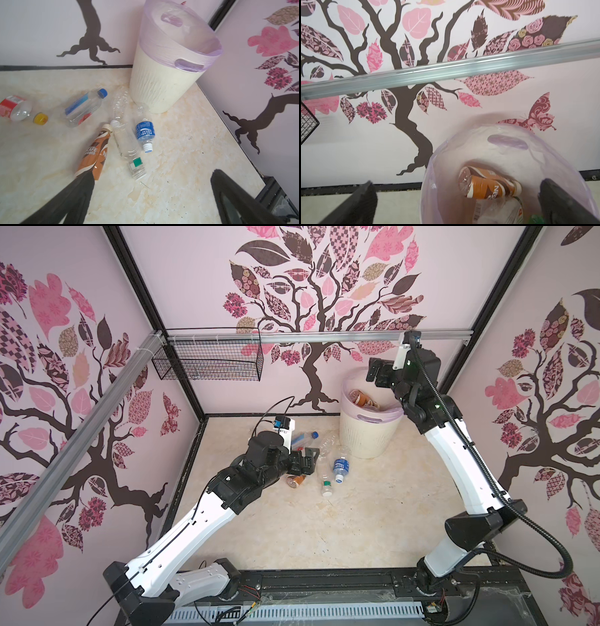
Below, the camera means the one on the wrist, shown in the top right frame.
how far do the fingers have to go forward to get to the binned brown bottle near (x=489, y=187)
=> 17.3 centimetres.
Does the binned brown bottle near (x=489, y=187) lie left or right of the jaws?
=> Pretty sure it's right.
